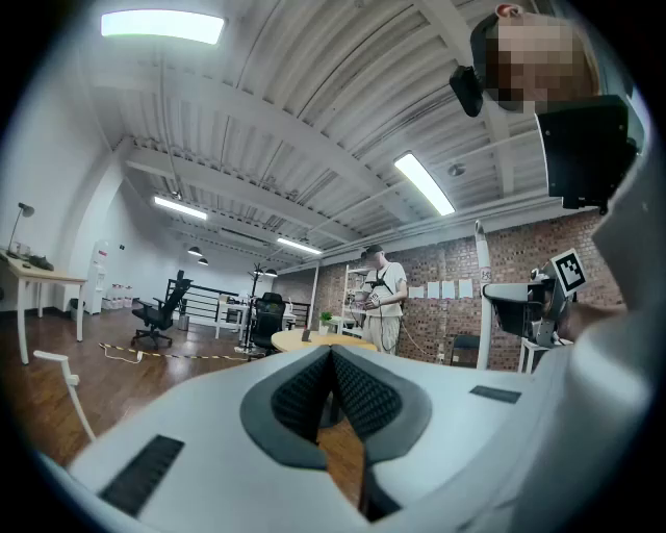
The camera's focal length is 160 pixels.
Out of the spot at pixel <344, 229> and the spot at pixel <411, 187>, the one further from the camera is the spot at pixel <344, 229>.
In this photo, of the spot at pixel <418, 346> and the spot at pixel <199, 269>, the more distant one is the spot at pixel <199, 269>.
Seen from the camera, of the spot at pixel <430, 144> and the spot at pixel <310, 247> the further one is the spot at pixel <310, 247>.
The spot at pixel <310, 247> and the spot at pixel <430, 144> sit about 3.75 m from each other.
The estimated distance from the spot at pixel <411, 187> to the spot at pixel <344, 229> is 2.11 m.
Measured from the camera, the spot at pixel <312, 171> is 2.52 m away.
The distance from the spot at pixel <199, 269> to the spot at pixel <418, 346> is 7.61 m.
